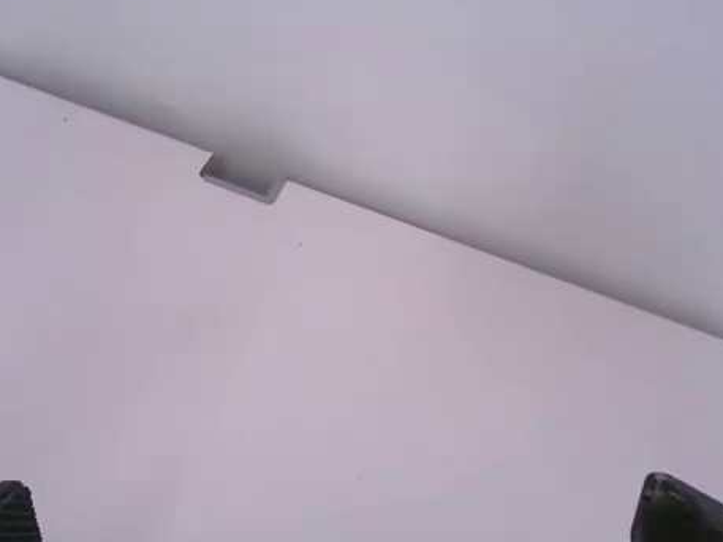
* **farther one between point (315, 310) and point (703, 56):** Point (315, 310).
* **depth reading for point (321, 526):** 34.9 centimeters.
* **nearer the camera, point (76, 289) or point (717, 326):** Point (76, 289).
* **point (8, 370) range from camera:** 36.7 centimeters.
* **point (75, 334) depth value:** 39.0 centimeters.
